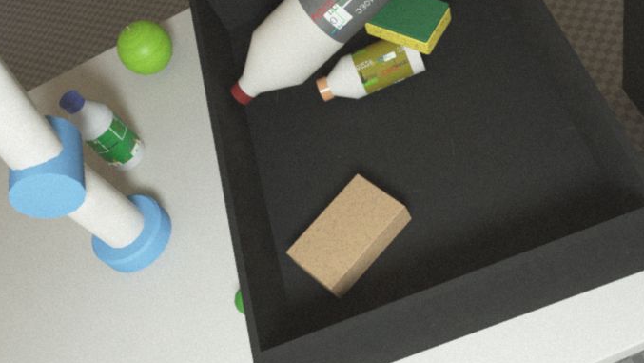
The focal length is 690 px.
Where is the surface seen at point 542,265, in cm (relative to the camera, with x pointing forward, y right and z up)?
(62.0, 20.0, -7.6)

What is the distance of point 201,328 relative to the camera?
2.733 ft

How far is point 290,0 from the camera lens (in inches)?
32.60

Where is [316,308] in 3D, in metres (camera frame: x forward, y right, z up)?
(0.789, -0.006, -0.145)

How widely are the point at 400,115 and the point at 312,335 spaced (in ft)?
1.151

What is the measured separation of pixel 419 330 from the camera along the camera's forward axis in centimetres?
67.4

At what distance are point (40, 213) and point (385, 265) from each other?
393mm

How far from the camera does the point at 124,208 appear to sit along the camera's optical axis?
86.7 cm

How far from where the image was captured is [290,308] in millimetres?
800

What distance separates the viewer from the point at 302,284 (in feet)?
2.660

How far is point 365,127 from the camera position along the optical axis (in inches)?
35.30

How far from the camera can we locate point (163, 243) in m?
0.905

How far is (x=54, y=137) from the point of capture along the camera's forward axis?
755 mm

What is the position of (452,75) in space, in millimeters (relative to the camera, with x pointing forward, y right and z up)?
(890, 168, 136)

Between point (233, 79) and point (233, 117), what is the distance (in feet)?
0.347
